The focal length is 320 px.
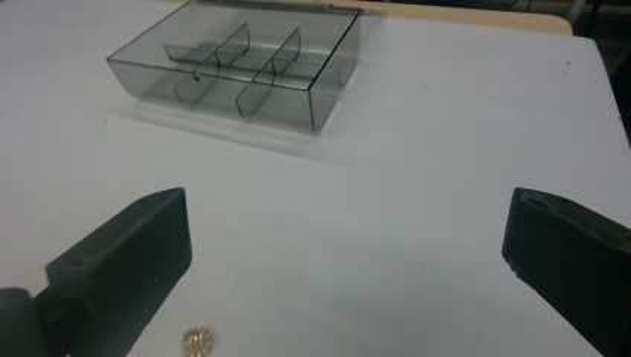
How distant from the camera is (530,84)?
10.56 inches

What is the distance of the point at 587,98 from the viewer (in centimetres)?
25.1

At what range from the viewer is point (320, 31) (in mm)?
311

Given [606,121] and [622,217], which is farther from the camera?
[606,121]

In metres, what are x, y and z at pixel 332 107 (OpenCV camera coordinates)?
(0.015, -0.058, 0.268)

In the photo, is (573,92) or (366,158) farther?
(573,92)

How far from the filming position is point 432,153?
8.94 inches

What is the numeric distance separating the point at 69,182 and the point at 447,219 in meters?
0.267

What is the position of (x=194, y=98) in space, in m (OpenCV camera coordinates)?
(-0.098, -0.064, 0.261)

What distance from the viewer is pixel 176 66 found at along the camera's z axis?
1.063 ft

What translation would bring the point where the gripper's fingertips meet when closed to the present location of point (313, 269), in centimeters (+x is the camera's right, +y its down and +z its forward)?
(-1.0, 4.4, 6.6)

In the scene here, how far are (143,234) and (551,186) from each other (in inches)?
8.94

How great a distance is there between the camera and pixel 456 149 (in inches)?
8.97

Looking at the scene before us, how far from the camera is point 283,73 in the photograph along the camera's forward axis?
29.5 centimetres

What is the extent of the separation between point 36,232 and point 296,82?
0.219 metres

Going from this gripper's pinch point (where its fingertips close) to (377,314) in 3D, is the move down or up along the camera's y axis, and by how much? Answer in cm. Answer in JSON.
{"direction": "down", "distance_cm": 6.1}

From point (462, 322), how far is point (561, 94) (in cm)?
21.2

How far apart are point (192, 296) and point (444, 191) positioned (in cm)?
16.1

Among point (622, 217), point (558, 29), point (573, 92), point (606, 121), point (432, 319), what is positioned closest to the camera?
point (432, 319)

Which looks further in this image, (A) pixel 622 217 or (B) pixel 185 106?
(B) pixel 185 106

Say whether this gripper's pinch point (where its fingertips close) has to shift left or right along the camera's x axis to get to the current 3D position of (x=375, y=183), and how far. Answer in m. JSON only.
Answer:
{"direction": "right", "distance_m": 0.031}

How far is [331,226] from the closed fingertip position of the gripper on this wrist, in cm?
8.6

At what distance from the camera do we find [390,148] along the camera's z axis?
0.767 ft

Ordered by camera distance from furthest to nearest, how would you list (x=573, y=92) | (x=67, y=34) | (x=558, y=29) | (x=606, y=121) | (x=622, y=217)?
(x=67, y=34) → (x=558, y=29) → (x=573, y=92) → (x=606, y=121) → (x=622, y=217)

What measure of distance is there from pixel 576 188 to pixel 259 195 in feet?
0.654

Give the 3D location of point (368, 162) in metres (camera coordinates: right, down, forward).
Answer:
(0.037, -0.011, 0.226)

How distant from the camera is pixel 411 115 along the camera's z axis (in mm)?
255
